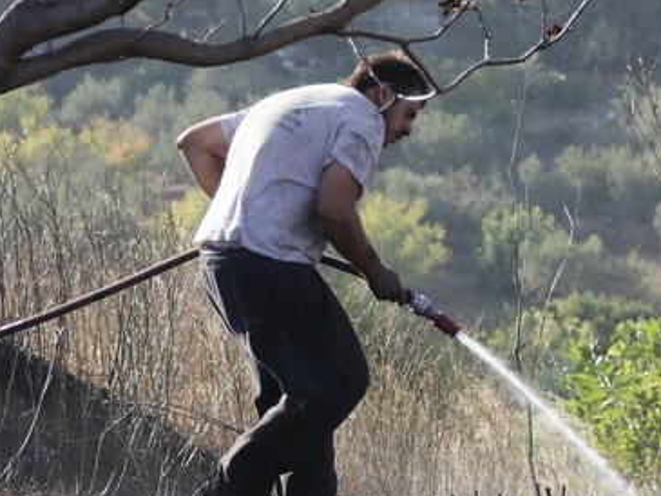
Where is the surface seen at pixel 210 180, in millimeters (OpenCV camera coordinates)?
(-379, -215, 11890)

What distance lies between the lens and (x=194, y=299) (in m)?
17.0

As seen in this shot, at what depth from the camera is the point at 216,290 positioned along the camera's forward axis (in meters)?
11.0

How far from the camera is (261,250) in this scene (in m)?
10.8

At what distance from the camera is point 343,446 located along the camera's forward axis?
15063 mm

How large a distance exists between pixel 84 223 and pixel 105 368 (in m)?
1.28

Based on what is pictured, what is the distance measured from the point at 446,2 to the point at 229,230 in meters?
0.97

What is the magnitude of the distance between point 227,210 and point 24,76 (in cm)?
128

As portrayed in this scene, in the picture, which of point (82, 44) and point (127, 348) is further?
point (127, 348)

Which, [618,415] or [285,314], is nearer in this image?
[285,314]

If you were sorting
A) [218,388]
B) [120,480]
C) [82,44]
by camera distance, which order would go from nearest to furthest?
1. [82,44]
2. [120,480]
3. [218,388]

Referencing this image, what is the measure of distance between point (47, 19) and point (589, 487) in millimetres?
6308

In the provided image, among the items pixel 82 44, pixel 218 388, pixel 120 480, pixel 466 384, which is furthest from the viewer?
pixel 466 384

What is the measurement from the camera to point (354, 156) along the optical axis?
1065 centimetres

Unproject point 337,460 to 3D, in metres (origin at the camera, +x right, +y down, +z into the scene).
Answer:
(0.03, 0.83, 14.63)

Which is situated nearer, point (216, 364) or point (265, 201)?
point (265, 201)

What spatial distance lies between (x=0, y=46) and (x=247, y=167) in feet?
4.32

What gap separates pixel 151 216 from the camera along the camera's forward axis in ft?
58.9

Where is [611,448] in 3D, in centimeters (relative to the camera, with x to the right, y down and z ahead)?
(123, 88, 1647)

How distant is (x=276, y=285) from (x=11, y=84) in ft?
4.14

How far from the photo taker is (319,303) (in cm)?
1088

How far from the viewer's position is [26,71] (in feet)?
32.3

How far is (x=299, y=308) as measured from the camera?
35.4 feet
